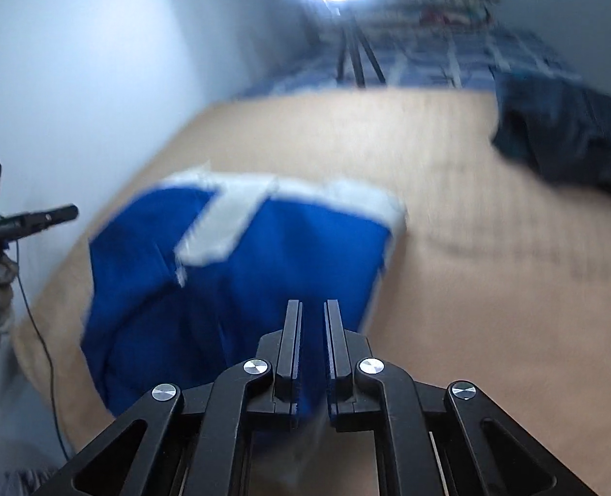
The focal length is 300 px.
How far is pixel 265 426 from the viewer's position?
0.069 m

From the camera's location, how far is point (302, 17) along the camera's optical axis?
0.944 meters

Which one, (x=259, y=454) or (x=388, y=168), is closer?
(x=259, y=454)

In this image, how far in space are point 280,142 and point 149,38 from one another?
433 mm

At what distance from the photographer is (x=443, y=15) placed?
72.5 cm

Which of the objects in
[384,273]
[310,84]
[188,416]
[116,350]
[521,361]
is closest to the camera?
[188,416]

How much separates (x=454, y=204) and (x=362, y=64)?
606 millimetres

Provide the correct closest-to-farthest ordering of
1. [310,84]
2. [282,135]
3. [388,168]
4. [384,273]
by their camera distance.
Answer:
[384,273]
[388,168]
[282,135]
[310,84]

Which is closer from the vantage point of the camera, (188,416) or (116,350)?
(188,416)

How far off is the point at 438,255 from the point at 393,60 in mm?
684

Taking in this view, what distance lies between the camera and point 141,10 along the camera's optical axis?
0.434m

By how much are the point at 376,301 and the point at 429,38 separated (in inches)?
39.66

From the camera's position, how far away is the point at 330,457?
17.9 centimetres

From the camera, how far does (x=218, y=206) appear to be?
312mm

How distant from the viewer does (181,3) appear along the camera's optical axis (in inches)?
20.20

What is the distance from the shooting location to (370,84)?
1.934ft

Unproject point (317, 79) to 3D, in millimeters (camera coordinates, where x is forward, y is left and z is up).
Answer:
(691, -30, 439)

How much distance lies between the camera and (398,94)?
50.0 cm

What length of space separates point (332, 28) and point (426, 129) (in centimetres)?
84.3

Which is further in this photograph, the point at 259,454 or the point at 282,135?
the point at 282,135

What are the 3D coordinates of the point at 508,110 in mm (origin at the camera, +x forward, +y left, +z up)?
(281, -254, 168)

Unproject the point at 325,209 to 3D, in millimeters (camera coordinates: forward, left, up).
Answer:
(260, -17, 34)

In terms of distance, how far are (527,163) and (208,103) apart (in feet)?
2.442
